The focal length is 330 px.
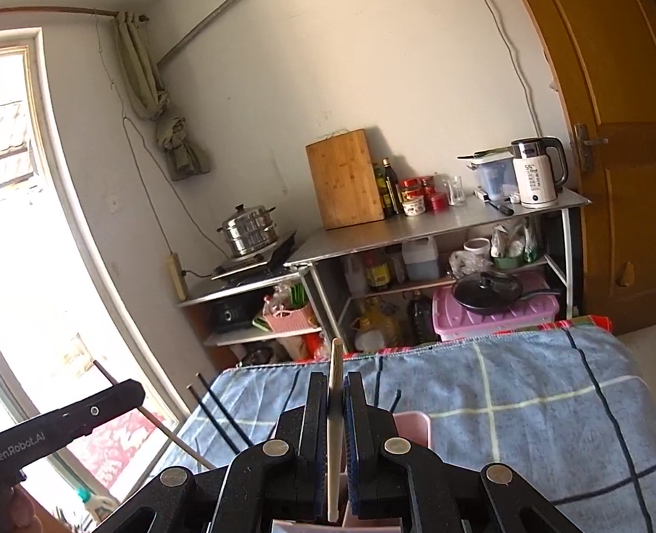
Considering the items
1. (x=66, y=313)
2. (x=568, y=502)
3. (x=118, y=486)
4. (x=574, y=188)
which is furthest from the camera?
(x=66, y=313)

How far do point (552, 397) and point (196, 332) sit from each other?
1.606 meters

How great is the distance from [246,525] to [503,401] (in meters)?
0.426

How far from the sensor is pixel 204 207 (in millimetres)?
1803

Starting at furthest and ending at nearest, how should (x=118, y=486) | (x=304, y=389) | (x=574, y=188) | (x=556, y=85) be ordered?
(x=118, y=486)
(x=574, y=188)
(x=556, y=85)
(x=304, y=389)

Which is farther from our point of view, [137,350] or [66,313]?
[66,313]

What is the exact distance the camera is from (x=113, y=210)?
1.259 metres

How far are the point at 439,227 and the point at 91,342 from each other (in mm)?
3904

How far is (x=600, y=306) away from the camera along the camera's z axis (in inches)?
42.78

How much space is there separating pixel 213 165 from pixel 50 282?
2.105m

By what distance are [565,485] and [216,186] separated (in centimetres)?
190.8

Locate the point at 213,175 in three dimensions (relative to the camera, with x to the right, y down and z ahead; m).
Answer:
(-0.647, -0.527, 1.743)

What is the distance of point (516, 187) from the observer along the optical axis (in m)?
1.129

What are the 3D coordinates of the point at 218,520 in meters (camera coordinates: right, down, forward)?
(-0.022, 0.049, 0.047)

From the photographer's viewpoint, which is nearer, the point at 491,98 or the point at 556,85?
the point at 556,85

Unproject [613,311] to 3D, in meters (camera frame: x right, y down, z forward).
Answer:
(1.306, 0.162, 1.068)

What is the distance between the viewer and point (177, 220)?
5.237 ft

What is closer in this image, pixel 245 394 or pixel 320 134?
pixel 245 394

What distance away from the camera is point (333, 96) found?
1.438m

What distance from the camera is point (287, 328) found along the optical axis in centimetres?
141.8

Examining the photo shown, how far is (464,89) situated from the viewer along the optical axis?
49.41 inches

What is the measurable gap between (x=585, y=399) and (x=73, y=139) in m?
1.830

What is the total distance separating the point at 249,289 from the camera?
4.424 feet
